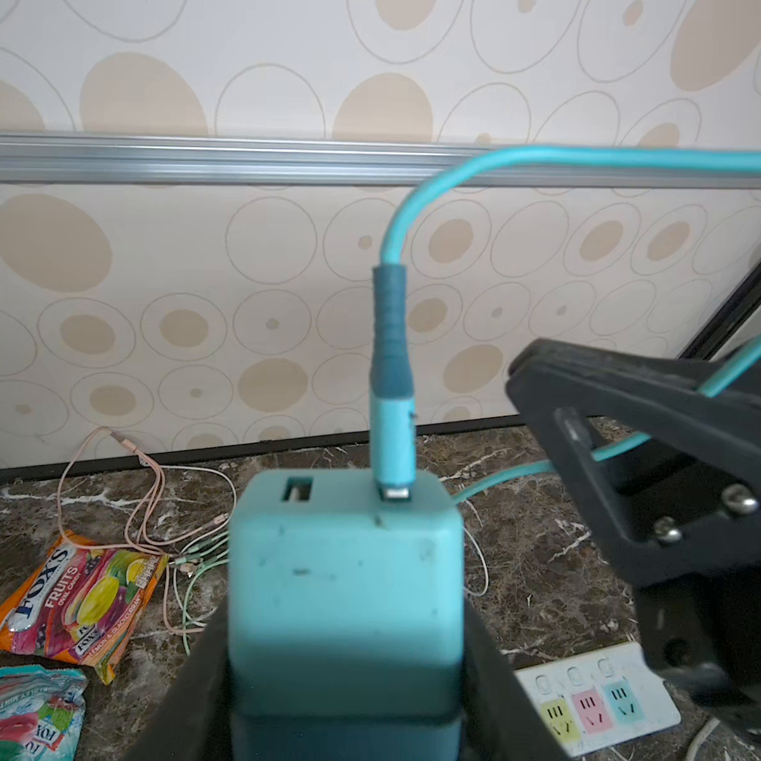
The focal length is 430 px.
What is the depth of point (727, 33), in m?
0.43
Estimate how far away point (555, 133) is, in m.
0.46
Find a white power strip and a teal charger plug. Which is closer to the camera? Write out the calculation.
White power strip: at (603, 701), depth ≈ 47.3 cm
Teal charger plug: at (345, 569), depth ≈ 6.9 cm
Compare the depths: 6.9 < 47.3
Closer to the camera: teal charger plug
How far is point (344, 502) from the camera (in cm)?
7.3
